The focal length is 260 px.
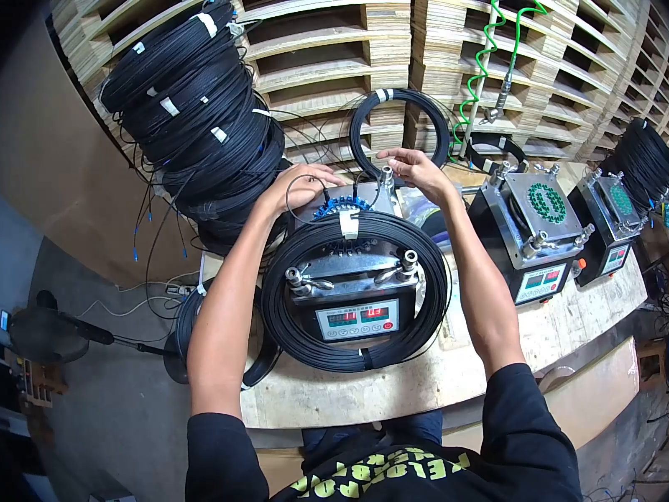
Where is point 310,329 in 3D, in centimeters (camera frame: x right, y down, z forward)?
(-4.8, 15.1, 48.0)

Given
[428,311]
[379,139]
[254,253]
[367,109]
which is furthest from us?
[379,139]

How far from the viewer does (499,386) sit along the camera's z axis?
23.0 centimetres

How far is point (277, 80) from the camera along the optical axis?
60.7 cm

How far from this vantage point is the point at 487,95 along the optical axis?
0.683 m

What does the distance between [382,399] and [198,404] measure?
439 mm

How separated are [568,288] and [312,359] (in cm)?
80.7

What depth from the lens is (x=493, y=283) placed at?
12.42 inches

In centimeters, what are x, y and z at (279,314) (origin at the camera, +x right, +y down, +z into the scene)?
(-9.2, 10.5, 41.0)

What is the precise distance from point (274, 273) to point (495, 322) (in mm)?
332

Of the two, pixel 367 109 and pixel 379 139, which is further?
pixel 379 139

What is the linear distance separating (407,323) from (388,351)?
6.8 centimetres

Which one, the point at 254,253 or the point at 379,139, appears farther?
the point at 379,139

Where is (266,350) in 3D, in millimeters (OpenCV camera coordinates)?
(-163, 230, 555)

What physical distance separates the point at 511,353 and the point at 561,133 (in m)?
1.188

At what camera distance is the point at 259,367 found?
53.6cm

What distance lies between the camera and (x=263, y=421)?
0.513 metres

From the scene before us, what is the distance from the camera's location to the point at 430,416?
0.541m

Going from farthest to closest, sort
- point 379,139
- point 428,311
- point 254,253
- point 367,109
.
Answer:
point 379,139 > point 367,109 > point 428,311 > point 254,253

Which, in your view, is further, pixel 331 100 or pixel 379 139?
pixel 379 139

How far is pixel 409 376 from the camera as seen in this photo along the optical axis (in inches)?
21.28

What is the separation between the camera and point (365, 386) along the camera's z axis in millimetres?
543

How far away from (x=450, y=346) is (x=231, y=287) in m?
0.522
